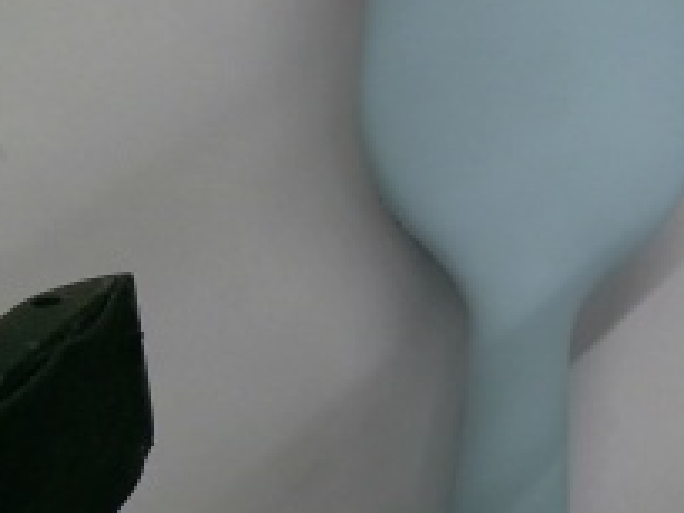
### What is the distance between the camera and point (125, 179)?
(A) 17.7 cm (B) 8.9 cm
A

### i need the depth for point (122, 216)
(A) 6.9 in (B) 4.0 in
A

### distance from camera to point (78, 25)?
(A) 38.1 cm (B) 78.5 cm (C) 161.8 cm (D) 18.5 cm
D

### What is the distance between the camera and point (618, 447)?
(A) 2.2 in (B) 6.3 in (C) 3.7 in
B

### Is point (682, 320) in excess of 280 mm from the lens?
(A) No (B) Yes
A

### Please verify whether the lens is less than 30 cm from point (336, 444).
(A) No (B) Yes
B

